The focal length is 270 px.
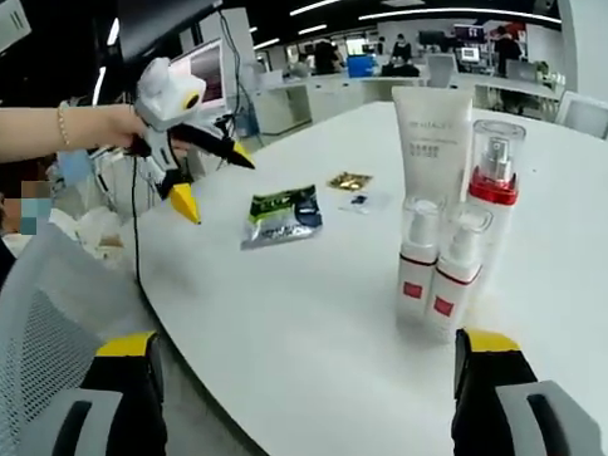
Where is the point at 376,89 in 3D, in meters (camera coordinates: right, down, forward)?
(0.755, -1.443, 2.443)

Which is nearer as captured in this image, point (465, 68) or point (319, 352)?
point (319, 352)

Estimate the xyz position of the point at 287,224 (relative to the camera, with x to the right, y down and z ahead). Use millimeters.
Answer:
(-25, -6, 391)

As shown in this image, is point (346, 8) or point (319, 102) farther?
point (346, 8)

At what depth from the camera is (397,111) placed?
6.99 inches

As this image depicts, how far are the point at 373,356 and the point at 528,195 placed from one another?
1.232ft

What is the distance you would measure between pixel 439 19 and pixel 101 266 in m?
6.089

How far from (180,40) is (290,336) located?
4853 mm

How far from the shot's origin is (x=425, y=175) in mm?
186

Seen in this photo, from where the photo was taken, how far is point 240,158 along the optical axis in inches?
14.84

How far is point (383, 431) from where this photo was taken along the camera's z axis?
146 mm

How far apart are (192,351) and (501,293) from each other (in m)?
0.323

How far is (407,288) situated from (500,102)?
10.930 ft

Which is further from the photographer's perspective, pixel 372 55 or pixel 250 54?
pixel 250 54

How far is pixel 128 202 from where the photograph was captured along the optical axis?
5.303 feet

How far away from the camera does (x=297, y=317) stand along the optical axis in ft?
0.841

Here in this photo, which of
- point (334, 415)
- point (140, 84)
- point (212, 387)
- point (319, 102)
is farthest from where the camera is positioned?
point (319, 102)

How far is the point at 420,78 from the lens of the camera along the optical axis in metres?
2.019

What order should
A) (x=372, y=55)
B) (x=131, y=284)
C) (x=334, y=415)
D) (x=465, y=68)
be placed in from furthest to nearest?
(x=465, y=68)
(x=372, y=55)
(x=131, y=284)
(x=334, y=415)

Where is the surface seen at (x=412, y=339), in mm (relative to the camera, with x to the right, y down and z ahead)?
(95, 99, 205)

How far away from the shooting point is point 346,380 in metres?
0.190

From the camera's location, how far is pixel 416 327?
21.5 cm

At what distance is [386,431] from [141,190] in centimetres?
197.8
